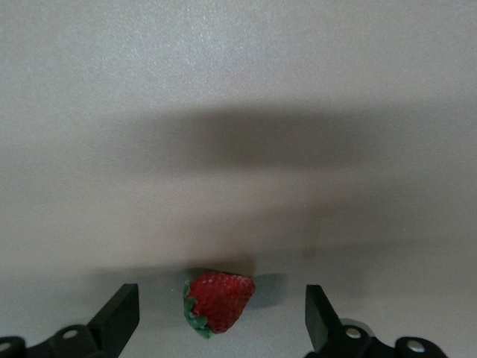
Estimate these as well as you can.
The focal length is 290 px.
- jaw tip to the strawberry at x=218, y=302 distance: 2.4 centimetres
